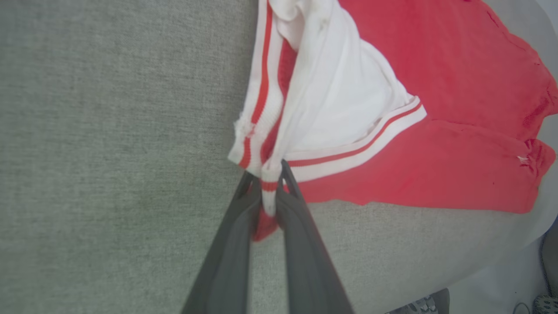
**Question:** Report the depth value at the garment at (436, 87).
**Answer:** 19.9 cm

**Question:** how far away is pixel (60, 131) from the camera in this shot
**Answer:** 9.8 cm

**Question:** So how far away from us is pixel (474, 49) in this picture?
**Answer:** 22.6 cm

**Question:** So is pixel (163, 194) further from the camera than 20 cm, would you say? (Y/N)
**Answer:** N

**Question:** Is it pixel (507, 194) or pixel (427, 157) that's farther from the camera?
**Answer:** pixel (507, 194)

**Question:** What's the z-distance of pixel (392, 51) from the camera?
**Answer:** 17.5 cm

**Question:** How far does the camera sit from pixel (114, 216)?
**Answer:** 10.8 cm

